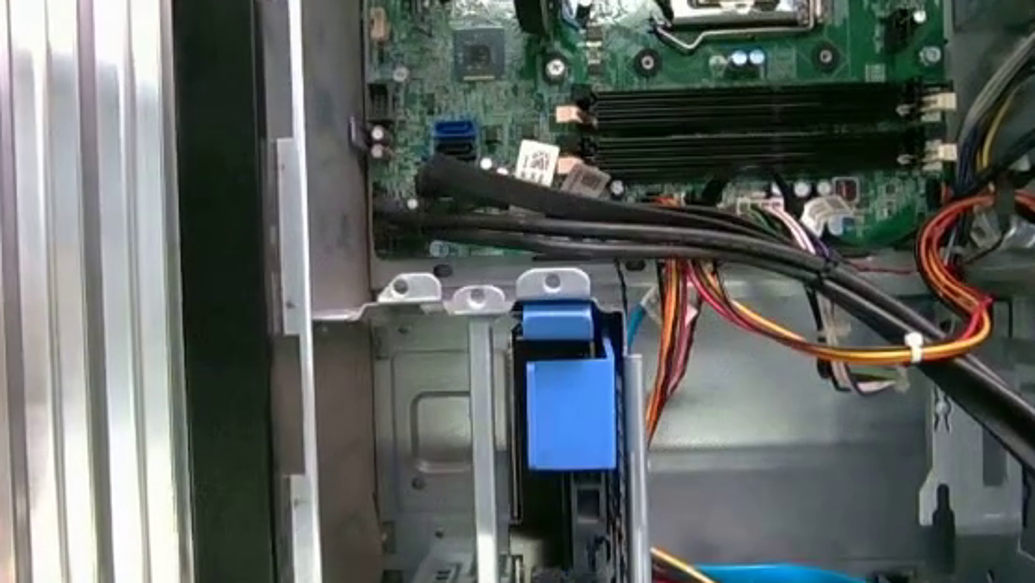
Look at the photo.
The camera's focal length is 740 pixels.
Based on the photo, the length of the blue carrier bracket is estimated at 4.0 centimeters.
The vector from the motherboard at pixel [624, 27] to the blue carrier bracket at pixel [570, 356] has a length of 18.8 centimeters.
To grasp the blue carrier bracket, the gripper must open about 2.2 centimeters.
